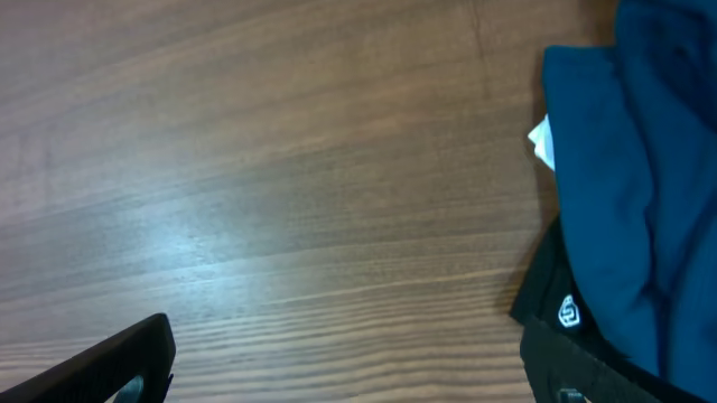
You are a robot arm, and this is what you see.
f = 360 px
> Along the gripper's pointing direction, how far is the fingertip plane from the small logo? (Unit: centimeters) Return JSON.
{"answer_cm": 11}
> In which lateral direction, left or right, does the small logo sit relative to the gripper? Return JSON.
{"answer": "right"}
